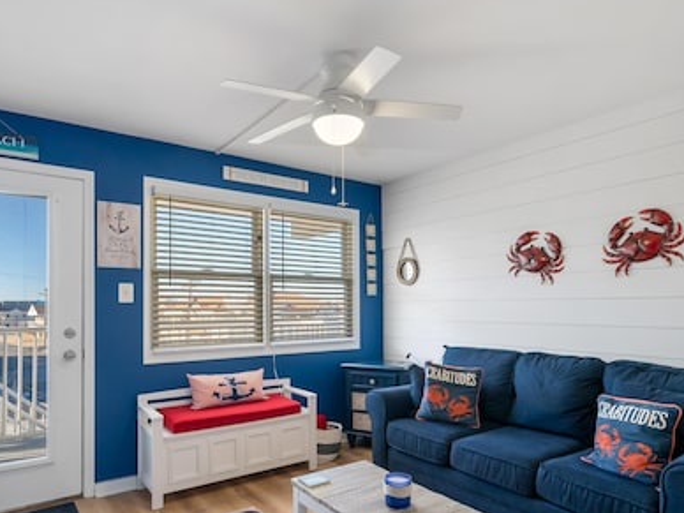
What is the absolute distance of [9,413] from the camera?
9.96ft

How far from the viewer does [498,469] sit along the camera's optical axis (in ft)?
8.25

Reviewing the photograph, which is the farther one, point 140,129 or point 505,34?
point 140,129

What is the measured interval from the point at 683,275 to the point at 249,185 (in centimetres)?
308

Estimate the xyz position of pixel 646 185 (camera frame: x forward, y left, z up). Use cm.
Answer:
(299, -182, 41)

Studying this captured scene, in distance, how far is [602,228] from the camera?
10.4 feet

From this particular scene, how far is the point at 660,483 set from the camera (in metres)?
1.98

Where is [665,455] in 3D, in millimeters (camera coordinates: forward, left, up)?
(2104, -1431, -887)

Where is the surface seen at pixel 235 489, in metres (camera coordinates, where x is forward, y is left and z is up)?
(3.24, 0.74, -1.63)

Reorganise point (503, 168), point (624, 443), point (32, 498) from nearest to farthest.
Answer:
point (624, 443), point (32, 498), point (503, 168)

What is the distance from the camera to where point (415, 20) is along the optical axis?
7.22 feet

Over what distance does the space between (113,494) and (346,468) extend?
6.16ft

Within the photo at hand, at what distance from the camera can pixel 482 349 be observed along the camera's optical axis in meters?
3.56

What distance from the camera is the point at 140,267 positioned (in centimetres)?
347

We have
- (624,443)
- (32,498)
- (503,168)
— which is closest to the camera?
(624,443)

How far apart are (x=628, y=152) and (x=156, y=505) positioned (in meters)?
3.66

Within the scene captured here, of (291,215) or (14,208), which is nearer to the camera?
(14,208)

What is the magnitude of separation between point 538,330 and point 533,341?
0.09 m

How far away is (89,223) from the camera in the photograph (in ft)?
10.7

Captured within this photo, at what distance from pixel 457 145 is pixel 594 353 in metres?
1.80

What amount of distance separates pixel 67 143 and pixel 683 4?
343 centimetres

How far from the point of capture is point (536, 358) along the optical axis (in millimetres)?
3163

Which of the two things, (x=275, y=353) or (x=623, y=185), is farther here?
(x=275, y=353)
